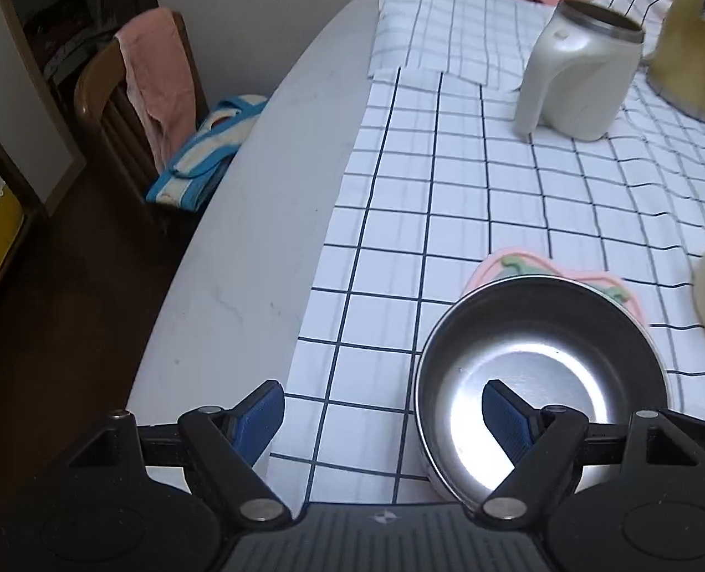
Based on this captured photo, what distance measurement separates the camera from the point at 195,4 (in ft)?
2.46

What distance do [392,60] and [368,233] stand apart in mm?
250

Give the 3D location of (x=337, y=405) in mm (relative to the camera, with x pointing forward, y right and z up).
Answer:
(235, -9, -69)

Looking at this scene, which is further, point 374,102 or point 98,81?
point 98,81

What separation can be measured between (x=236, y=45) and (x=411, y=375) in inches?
36.01

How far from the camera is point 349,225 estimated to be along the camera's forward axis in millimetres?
310

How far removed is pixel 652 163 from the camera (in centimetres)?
32.8

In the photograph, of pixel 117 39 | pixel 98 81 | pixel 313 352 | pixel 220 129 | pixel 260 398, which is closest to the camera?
pixel 260 398

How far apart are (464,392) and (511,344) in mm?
35

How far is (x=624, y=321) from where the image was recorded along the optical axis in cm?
16.9

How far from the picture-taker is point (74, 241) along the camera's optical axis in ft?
4.50

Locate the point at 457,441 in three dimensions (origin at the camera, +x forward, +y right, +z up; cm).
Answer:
(18.3, 4.9, -7.4)

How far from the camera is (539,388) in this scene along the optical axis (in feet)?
0.62

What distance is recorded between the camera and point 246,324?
0.27 metres

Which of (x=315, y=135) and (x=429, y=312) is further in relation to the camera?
(x=315, y=135)

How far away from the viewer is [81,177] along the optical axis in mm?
1621

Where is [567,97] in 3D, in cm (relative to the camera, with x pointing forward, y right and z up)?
(32.5, 20.0, 18.0)

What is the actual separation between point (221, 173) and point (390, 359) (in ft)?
2.05

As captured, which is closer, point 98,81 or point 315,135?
point 315,135

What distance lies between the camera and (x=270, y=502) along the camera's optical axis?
2.46 inches

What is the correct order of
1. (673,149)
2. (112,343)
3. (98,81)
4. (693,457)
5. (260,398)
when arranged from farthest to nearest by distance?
(112,343) → (98,81) → (673,149) → (260,398) → (693,457)

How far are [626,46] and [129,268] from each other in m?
1.43

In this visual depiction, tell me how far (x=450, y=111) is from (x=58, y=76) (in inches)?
120.60
